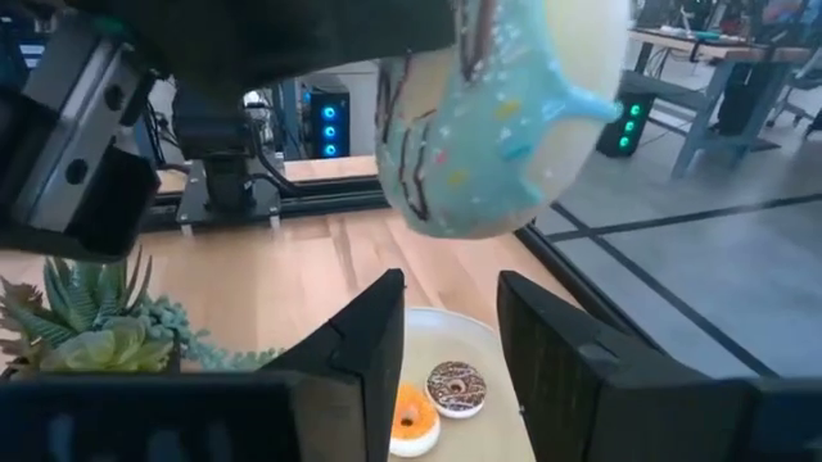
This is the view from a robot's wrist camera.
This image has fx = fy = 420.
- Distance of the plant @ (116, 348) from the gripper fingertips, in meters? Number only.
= 0.260
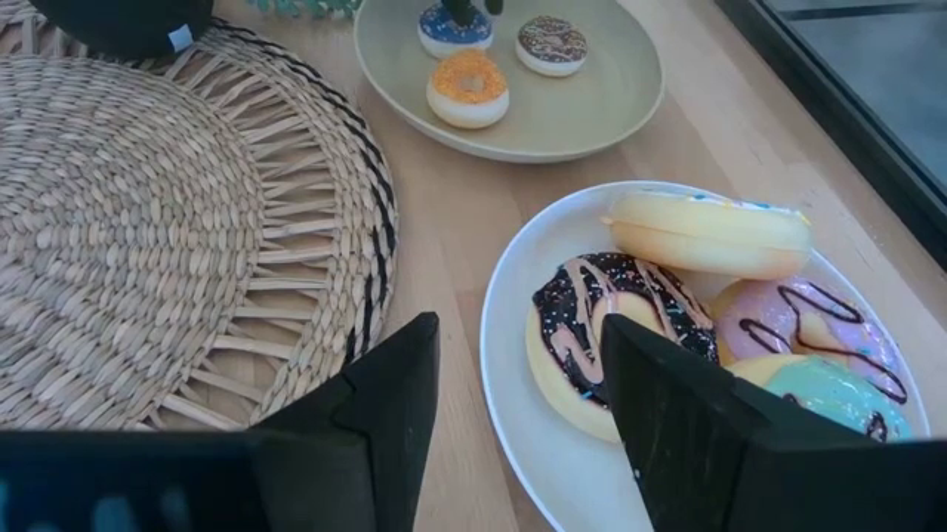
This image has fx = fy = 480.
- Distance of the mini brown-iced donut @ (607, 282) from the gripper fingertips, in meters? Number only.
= 0.111
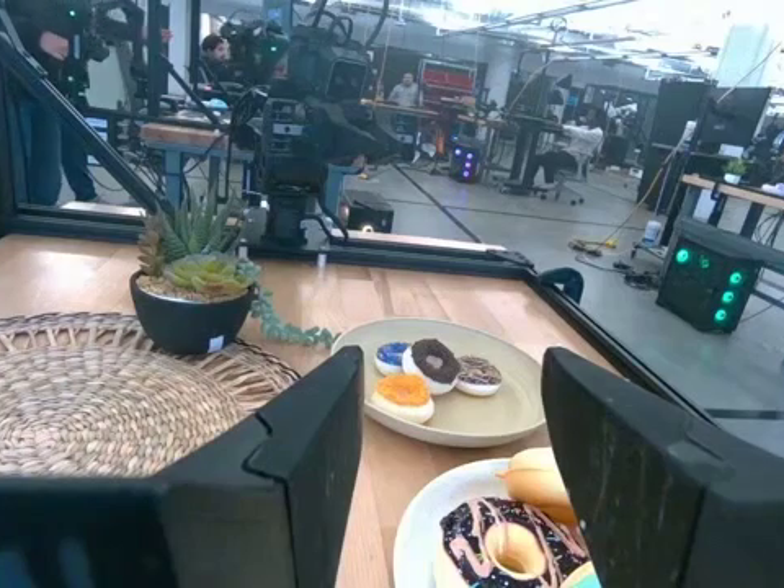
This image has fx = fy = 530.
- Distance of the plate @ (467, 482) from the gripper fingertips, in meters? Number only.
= 0.255
